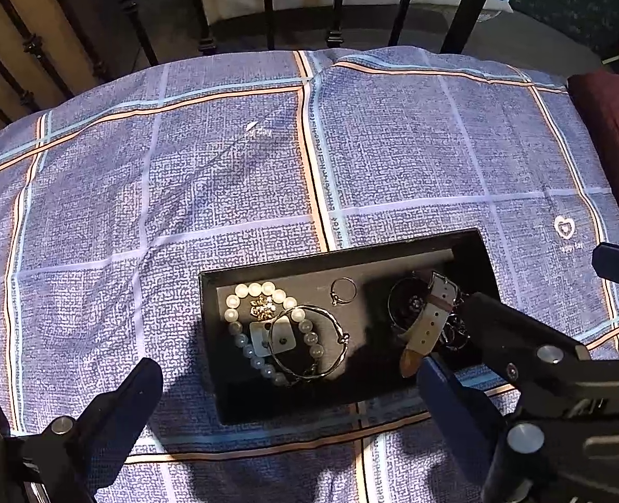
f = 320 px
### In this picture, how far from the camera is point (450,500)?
17.4 centimetres

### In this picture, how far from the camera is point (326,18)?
96.3 centimetres

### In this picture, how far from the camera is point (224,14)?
72.2 centimetres

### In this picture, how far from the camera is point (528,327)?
7.5 centimetres

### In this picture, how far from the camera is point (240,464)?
18.1 centimetres

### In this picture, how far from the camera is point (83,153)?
24.9 centimetres

